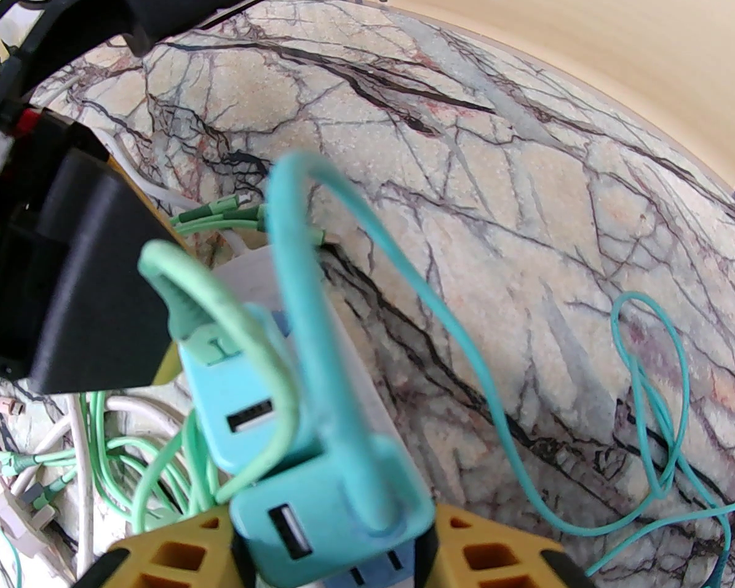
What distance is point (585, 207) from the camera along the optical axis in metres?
0.19

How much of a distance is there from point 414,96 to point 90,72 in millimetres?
373

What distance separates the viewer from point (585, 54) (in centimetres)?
24.5

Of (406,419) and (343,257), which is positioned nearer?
(406,419)

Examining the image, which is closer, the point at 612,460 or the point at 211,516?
the point at 211,516

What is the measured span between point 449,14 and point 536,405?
1.096ft

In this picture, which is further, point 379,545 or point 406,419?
point 406,419

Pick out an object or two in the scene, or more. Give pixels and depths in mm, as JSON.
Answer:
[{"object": "teal plug", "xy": [328, 513], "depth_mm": 73}, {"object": "lighter blue plug", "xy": [241, 403], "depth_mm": 92}]

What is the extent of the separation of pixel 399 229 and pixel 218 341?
0.396 ft

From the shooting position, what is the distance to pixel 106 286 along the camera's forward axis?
8.2 centimetres

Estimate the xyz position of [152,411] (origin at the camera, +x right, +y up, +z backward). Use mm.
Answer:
(-93, -52, -157)

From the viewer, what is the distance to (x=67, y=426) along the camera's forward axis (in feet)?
0.51

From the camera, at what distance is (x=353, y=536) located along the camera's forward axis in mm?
71

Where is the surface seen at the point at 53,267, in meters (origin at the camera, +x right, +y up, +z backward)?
(-0.073, 0.006, -0.075)

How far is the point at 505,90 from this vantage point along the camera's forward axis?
23.9 cm

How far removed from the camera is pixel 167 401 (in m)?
0.17

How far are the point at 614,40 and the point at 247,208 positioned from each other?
0.29 metres

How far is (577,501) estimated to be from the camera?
0.13 m
